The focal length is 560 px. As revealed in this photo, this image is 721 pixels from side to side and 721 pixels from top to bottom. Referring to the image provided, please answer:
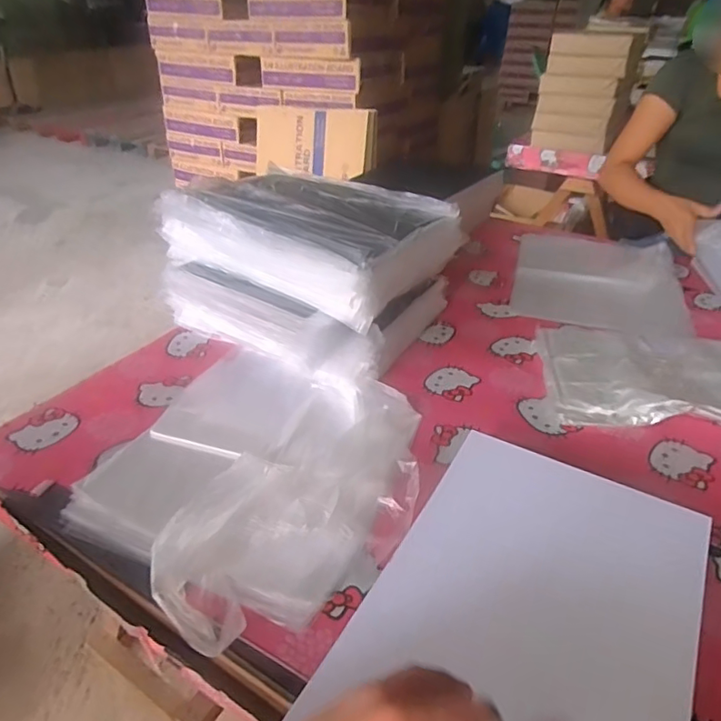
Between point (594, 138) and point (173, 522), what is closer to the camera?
point (173, 522)

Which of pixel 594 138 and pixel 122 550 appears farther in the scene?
pixel 594 138

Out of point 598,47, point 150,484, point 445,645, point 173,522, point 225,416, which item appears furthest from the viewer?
point 598,47

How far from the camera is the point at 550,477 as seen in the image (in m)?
0.614

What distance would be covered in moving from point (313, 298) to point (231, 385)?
0.191 m

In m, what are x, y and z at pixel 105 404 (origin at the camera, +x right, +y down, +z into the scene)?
(-0.371, 0.063, 0.812)

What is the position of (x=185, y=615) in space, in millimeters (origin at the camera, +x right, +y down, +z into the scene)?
(-160, 233, 510)

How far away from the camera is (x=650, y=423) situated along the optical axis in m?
0.774

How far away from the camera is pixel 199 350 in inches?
37.68

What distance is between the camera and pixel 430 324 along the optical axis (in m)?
1.009

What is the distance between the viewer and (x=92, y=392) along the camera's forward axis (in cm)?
84.3

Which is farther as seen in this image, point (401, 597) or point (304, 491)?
point (304, 491)

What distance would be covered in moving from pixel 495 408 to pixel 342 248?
321 millimetres

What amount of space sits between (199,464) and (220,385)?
17.8 centimetres

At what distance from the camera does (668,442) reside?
0.754 meters

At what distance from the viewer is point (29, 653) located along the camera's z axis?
1.418m

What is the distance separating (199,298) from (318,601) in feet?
1.664

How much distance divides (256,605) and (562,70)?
2.308 metres

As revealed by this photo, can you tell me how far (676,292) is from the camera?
1097 millimetres

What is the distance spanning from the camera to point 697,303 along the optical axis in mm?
1122

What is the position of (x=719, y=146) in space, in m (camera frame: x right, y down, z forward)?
(0.875, -0.521, 1.355)

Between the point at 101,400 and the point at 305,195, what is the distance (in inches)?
18.57

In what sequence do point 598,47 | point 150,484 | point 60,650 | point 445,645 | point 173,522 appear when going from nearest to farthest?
point 445,645
point 173,522
point 150,484
point 60,650
point 598,47
